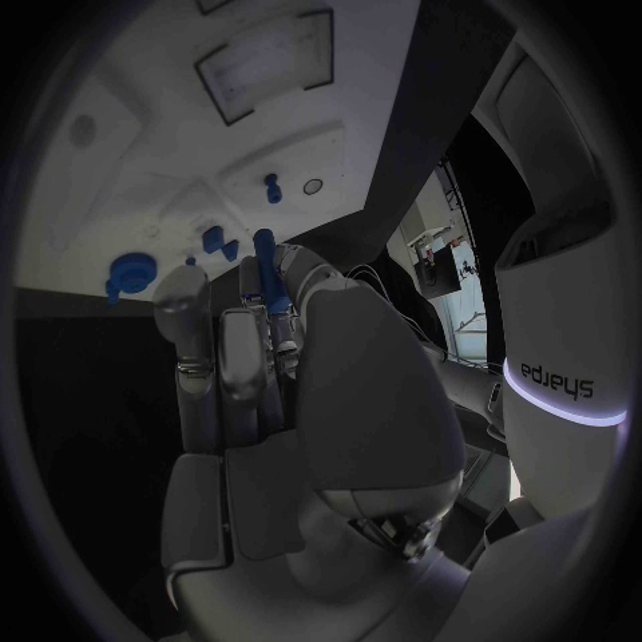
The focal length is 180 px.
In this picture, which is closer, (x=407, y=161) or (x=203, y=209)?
(x=203, y=209)

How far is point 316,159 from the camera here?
0.143 meters

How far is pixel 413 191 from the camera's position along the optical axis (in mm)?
265

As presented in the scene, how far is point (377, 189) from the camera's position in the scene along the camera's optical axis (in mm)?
231

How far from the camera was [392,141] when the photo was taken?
14.6 cm

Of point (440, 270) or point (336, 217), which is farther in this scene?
point (440, 270)

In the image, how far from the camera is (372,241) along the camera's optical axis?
0.463m

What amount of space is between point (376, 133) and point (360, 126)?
0.079 feet

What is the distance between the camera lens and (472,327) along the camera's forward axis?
3016mm

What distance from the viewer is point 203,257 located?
0.709ft

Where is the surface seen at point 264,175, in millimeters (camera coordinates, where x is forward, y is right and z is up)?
(140, -48, 105)

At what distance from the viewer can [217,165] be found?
111 mm

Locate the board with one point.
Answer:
[161, 119]

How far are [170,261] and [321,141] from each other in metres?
0.211

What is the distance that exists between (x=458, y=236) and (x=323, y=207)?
353.9 centimetres

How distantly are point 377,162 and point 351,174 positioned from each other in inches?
1.39

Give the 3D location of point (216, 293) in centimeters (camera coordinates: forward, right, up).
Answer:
(36.7, -22.7, 4.9)

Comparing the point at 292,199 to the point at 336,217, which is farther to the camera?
the point at 336,217
